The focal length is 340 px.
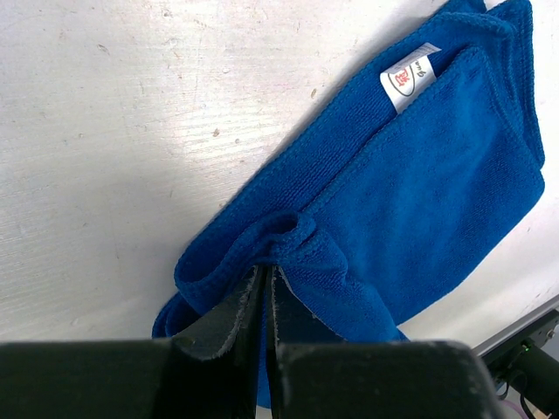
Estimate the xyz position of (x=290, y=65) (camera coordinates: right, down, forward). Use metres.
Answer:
(0.002, -0.057, 0.131)

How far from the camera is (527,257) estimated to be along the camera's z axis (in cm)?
34.6

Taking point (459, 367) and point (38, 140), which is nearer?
point (459, 367)

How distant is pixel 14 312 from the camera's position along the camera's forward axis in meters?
0.122

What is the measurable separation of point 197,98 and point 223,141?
19 mm

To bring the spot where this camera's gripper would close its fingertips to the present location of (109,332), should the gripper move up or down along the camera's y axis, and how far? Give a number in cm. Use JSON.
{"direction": "down", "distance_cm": 2.7}

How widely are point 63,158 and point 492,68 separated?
193mm

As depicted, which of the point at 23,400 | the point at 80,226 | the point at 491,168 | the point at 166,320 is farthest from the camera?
the point at 491,168

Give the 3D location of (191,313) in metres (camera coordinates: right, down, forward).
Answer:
(-0.043, 0.046, 0.155)

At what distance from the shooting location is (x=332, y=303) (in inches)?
6.42

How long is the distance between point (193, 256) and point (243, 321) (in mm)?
66

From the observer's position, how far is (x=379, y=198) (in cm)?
17.0

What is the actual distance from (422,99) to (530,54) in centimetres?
7.3

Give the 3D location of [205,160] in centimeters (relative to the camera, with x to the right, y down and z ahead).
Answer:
(-3.1, -2.0, 13.1)

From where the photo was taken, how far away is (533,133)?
0.200 meters

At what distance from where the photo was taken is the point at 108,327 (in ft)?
0.472

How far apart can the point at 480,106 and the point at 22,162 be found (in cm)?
20.1

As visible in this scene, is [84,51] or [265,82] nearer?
[84,51]

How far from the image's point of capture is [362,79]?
0.470 feet

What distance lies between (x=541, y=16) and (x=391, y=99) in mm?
119

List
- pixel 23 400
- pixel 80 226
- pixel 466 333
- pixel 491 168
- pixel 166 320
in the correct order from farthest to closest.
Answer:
pixel 466 333
pixel 491 168
pixel 166 320
pixel 80 226
pixel 23 400

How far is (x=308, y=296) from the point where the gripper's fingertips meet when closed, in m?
0.026

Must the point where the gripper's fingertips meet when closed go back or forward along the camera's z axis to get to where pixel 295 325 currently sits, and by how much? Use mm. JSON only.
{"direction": "back", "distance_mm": 66}

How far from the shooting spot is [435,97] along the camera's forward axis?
15.8cm

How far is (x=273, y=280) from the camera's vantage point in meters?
0.120

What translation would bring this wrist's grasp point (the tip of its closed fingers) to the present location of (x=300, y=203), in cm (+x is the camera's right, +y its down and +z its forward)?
(1.5, -2.8, 0.4)

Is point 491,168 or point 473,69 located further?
point 491,168
